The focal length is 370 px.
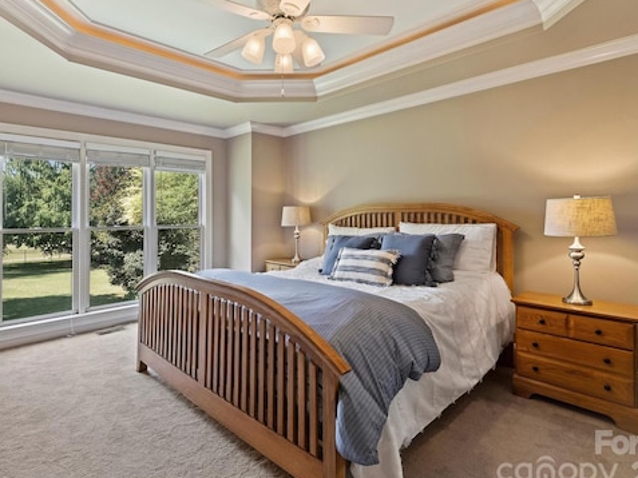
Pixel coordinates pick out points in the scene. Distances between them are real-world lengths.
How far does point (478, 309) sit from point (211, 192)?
3.78 meters

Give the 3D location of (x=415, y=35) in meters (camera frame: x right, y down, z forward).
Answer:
(0.75, -1.61, 2.91)

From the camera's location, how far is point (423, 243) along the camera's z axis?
2.94 meters

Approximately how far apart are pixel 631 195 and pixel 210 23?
3291 mm

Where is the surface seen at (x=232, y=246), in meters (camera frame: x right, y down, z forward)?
(-1.23, 0.10, 5.25)

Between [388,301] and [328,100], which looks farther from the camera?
[328,100]

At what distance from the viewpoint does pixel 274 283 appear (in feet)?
8.72

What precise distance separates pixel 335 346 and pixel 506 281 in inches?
84.6

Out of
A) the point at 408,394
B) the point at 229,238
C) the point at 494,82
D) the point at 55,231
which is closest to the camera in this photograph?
the point at 408,394

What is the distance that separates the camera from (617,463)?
2.07 meters

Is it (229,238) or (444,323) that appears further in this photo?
(229,238)

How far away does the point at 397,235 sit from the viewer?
3.15 m

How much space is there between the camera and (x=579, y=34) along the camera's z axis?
2570 mm

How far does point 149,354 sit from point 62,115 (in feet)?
9.17

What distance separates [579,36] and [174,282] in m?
3.33

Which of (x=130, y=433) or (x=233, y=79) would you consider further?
(x=233, y=79)

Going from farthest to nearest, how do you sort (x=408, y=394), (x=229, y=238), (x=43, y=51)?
(x=229, y=238)
(x=43, y=51)
(x=408, y=394)

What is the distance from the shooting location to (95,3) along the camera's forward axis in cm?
244

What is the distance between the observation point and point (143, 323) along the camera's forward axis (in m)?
3.10

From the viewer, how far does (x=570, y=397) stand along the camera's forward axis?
250 cm

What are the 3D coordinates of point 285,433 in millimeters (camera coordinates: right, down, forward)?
(-164, 933, 1836)

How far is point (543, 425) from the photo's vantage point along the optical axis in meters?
2.39

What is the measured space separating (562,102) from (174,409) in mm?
3671
